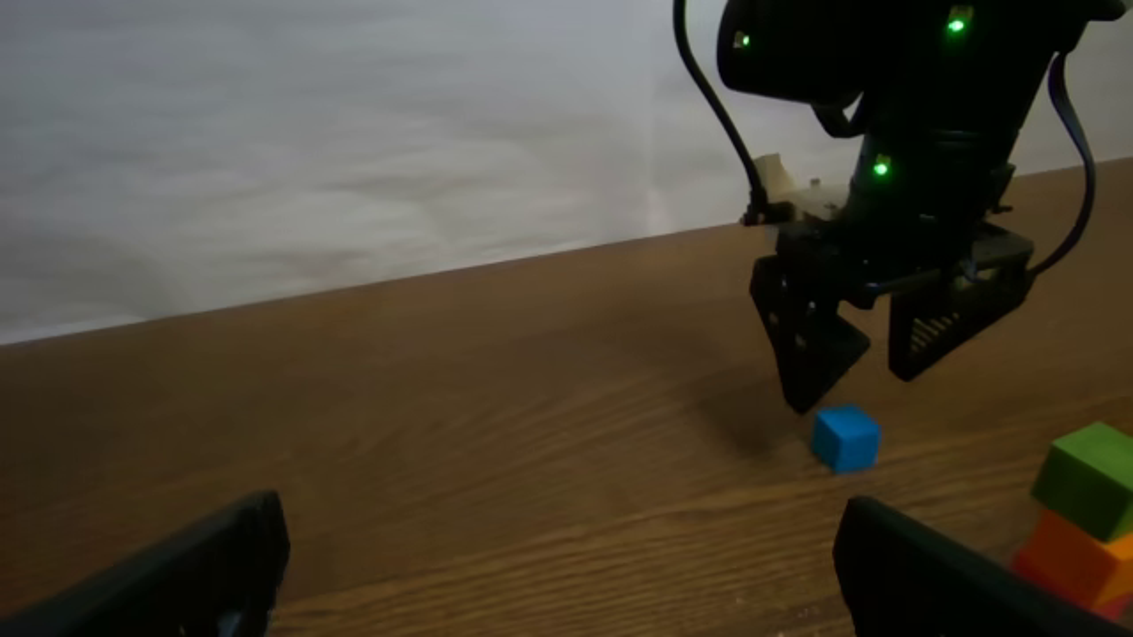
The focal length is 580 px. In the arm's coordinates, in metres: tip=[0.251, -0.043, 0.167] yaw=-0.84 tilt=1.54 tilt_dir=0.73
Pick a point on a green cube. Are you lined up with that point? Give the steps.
Green cube: at (1094, 478)
Where the gripper would land, going straight down: below the picture
Offset right in the picture ~ 0.186 m
Offset up in the picture ~ 0.102 m
Picture right, in the arm's axes = (cos(yaw), sin(yaw)) = (cos(-0.84), sin(-0.84)) = (0.667, -0.745)
Picture up, in the arm's axes = (-sin(yaw), cos(yaw)) = (0.745, 0.667)
Move = offset right * picture right + offset up * picture up = 0.186 * (0.667, -0.745) + 0.102 * (0.745, 0.667) = (0.200, -0.071) m
Target = tip + move = (0.251, -0.043) + (0.200, -0.071) = (0.451, -0.114) m
Length of the move = sqrt(0.200**2 + (-0.071)**2) = 0.212 m
Lined up (within 0.02 m)? 0.212 >= 0.02, so no
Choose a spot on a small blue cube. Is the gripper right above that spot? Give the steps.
Small blue cube: at (843, 439)
Where the gripper would land, going straight down: below the picture
Offset right in the picture ~ 0.140 m
Offset up in the picture ~ 0.195 m
Picture right, in the arm's axes = (cos(yaw), sin(yaw)) = (cos(-0.84), sin(-0.84)) = (0.667, -0.745)
Picture up, in the arm's axes = (-sin(yaw), cos(yaw)) = (0.745, 0.667)
Move = offset right * picture right + offset up * picture up = 0.140 * (0.667, -0.745) + 0.195 * (0.745, 0.667) = (0.239, 0.026) m
Target = tip + move = (0.251, -0.043) + (0.239, 0.026) = (0.490, -0.017) m
Length of the move = sqrt(0.239**2 + 0.026**2) = 0.240 m
Lined up (within 0.02 m)? 0.240 >= 0.02, so no
